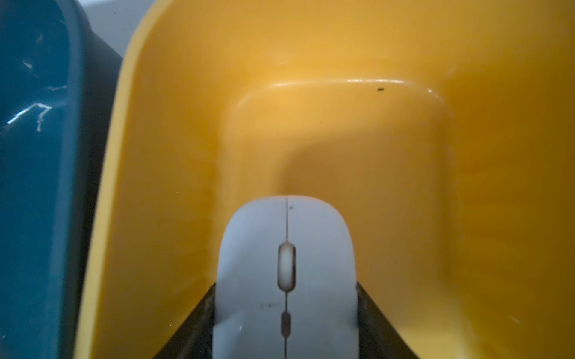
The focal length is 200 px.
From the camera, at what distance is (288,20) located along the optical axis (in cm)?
8.6

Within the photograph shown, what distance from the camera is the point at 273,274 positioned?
74mm

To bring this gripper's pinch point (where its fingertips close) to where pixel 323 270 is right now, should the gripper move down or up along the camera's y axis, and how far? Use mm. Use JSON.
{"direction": "up", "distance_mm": 18}

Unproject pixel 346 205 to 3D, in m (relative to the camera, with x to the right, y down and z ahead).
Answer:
(0.036, 0.015, 0.118)

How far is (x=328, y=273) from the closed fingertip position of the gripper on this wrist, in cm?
3.0

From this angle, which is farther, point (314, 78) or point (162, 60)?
point (314, 78)

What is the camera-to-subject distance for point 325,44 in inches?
3.87

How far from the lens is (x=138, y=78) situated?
0.239 ft

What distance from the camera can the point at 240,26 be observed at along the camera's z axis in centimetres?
8.7

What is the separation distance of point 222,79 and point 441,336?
0.169m

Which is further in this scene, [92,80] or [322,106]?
[322,106]

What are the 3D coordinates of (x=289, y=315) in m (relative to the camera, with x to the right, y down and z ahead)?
(0.002, 0.046, 0.072)

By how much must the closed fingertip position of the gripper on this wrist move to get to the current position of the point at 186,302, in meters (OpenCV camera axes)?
(-0.050, 0.007, 0.004)

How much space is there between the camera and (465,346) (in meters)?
0.100

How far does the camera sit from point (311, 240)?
7.8cm

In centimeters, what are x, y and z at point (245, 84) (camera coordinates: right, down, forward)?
(-2.4, -5.1, 11.9)

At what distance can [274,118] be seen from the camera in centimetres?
12.7

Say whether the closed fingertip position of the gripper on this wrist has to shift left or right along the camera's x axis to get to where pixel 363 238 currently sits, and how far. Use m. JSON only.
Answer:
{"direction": "right", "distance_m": 0.044}

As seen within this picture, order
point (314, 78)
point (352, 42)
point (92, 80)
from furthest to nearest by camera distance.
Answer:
point (314, 78), point (352, 42), point (92, 80)

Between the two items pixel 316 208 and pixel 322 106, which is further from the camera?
pixel 322 106

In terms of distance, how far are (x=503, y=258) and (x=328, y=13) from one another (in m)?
0.134

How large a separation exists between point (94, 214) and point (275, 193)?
0.080 metres

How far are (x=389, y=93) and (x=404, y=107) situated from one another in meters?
0.012

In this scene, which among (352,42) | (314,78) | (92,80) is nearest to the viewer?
(92,80)

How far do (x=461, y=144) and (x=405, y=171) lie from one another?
0.033m

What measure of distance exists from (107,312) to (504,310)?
0.529 ft

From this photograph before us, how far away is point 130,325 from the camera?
73 millimetres
